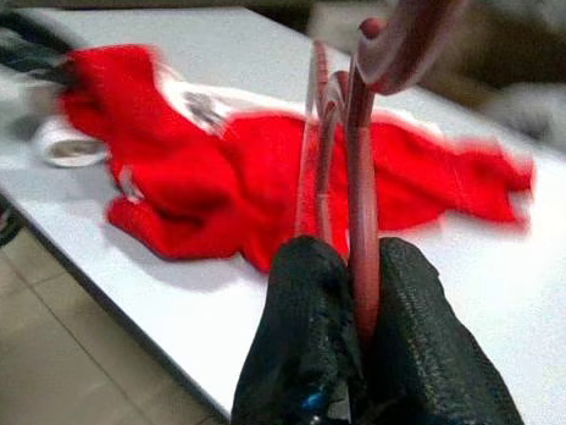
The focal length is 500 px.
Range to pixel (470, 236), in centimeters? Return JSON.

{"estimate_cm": 47.4}

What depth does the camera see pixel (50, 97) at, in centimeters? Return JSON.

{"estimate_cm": 46.0}

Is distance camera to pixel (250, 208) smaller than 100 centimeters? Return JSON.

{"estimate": true}

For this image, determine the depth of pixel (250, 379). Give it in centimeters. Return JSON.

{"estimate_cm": 6.5}

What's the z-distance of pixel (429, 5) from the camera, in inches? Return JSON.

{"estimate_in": 2.2}

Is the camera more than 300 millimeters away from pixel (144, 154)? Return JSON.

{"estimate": true}

